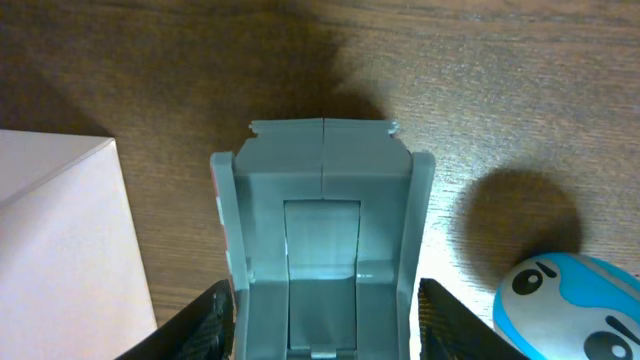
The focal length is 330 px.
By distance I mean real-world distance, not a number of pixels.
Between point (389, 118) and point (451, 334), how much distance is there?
85 mm

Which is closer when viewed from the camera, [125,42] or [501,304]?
[125,42]

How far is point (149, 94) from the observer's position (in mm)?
126

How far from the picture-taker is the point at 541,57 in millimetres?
117

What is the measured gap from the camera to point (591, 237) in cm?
15.3

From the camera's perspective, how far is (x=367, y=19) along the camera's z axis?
113 millimetres

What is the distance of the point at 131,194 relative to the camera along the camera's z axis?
14.7 cm

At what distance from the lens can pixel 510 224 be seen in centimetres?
15.0

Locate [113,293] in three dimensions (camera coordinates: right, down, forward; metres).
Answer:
(-0.090, 0.050, 0.141)

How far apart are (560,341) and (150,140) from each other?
17.6 centimetres

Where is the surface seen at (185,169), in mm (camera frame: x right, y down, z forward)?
(-57, -4, 141)

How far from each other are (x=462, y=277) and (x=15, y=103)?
215 millimetres

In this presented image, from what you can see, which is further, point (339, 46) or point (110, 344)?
point (110, 344)

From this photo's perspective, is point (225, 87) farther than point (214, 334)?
Yes

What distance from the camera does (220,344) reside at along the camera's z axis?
0.086 meters

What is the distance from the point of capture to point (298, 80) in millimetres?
123

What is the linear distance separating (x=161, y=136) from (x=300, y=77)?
6.3 centimetres
